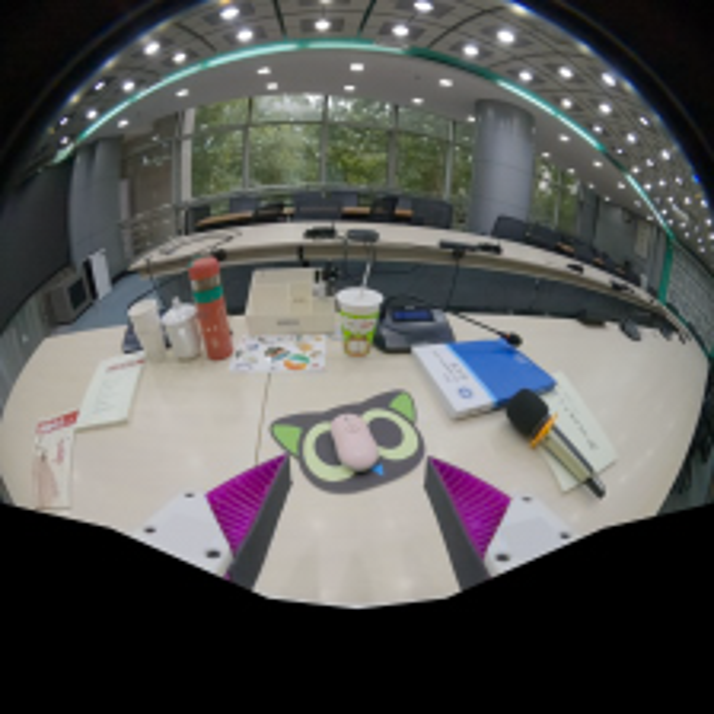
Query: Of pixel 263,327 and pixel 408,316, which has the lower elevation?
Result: It's pixel 263,327.
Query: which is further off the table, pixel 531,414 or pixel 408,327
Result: Pixel 531,414 is higher.
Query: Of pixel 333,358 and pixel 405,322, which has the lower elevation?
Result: It's pixel 333,358.
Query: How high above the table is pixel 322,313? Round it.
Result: It's 2 in up.
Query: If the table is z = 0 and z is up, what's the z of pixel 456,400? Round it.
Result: It's 1 in up.
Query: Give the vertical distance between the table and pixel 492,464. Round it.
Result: Its height is 0 in.
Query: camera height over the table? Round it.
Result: It's 14 in up.
